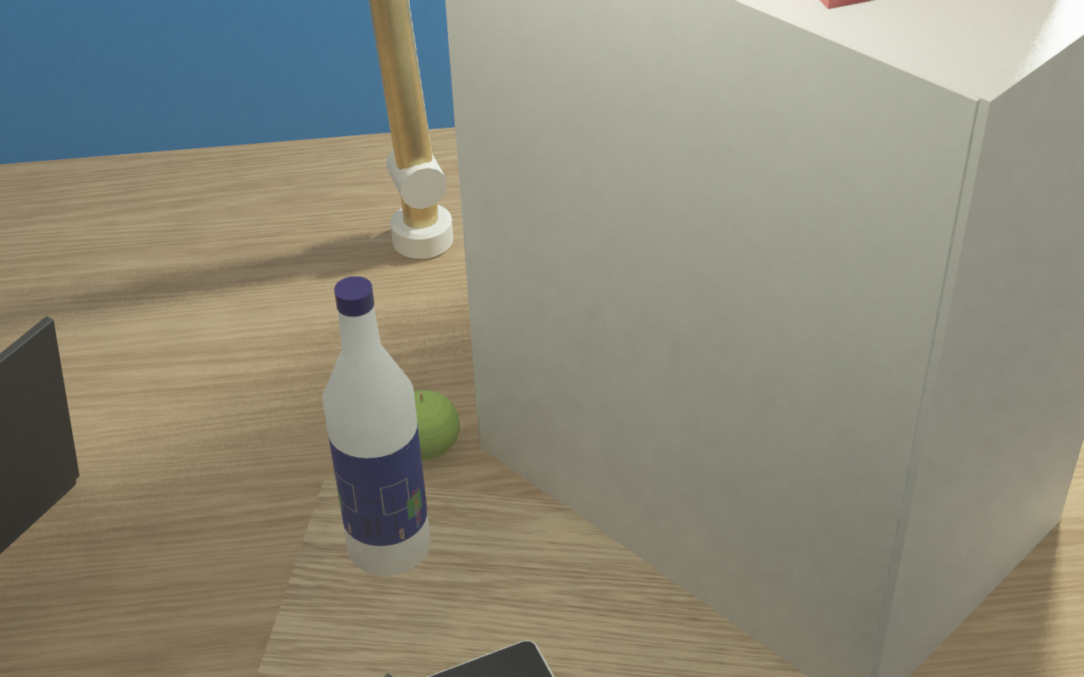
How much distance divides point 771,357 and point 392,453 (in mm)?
345

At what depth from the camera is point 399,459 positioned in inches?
49.90

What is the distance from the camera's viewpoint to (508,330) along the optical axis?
133.0 centimetres

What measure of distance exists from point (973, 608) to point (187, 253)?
3.089ft

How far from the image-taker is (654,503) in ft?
4.257

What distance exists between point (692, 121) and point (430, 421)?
503 mm

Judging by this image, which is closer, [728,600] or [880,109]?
[880,109]

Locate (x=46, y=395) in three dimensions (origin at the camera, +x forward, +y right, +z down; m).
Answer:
(1.338, -0.439, 0.051)

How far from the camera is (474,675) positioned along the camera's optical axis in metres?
1.258

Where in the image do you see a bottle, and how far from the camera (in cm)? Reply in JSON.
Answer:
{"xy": [374, 443], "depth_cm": 124.3}

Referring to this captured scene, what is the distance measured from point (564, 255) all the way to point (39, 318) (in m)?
0.711

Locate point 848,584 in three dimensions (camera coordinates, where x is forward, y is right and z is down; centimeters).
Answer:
(115.5, 23.4, 18.8)

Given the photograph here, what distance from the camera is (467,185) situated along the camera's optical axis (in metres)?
1.263

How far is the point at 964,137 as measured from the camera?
2.842ft

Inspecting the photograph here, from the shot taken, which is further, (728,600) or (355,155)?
(355,155)

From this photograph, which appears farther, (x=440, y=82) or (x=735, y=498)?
(x=440, y=82)

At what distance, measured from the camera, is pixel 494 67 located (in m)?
1.156

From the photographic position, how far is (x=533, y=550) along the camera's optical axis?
1.370m
